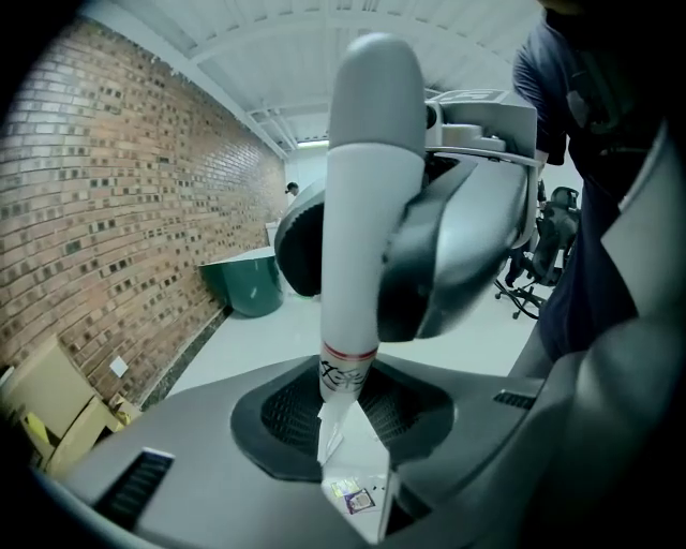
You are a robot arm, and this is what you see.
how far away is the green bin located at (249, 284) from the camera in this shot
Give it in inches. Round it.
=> Roughly 49 in from the viewpoint.
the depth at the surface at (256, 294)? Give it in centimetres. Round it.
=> The depth is 133 cm.
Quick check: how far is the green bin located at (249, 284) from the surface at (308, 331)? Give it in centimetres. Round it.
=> About 62 cm, straight-line.
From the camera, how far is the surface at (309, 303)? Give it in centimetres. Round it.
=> About 168 cm from the camera.
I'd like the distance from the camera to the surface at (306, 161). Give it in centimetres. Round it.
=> It's about 379 cm away.
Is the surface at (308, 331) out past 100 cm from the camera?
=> Yes
